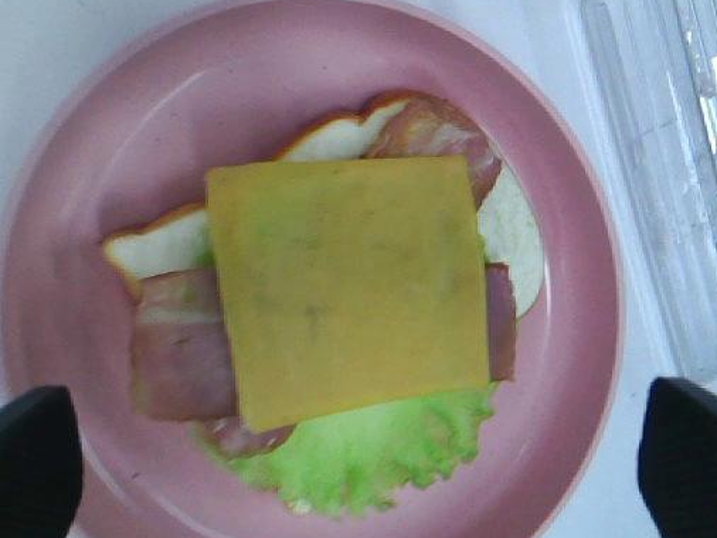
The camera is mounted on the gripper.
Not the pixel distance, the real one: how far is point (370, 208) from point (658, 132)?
0.146 meters
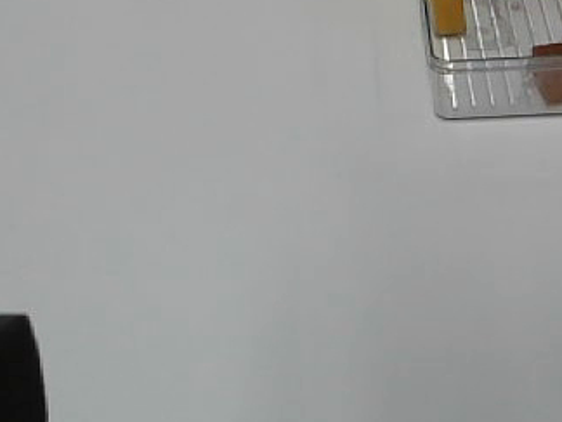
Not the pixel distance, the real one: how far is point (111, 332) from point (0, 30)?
0.235 meters
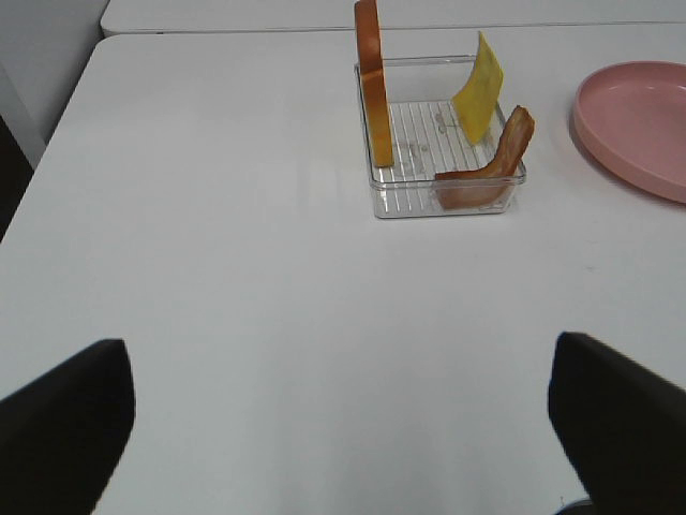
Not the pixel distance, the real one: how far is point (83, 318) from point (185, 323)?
0.081 meters
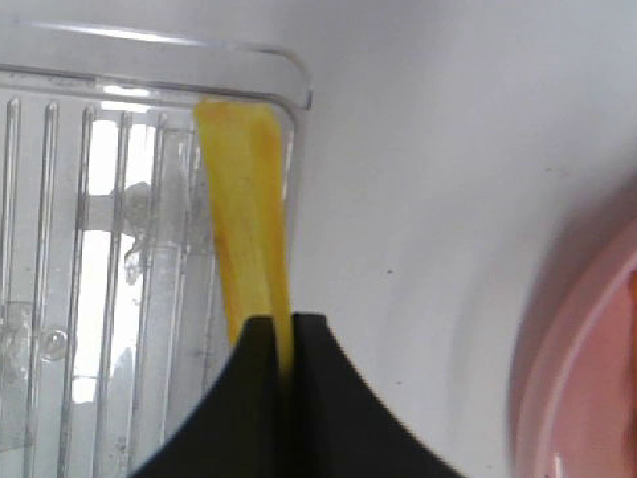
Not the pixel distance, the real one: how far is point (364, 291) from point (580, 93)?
0.097 meters
